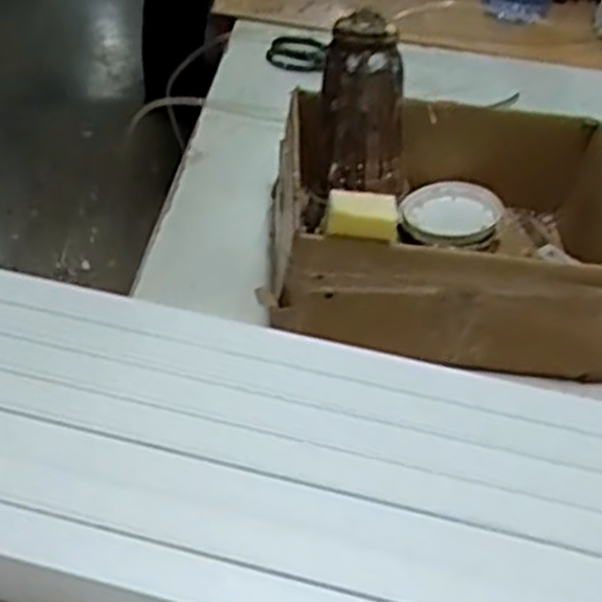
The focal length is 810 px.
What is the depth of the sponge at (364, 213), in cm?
65.7
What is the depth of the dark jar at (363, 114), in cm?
69.5
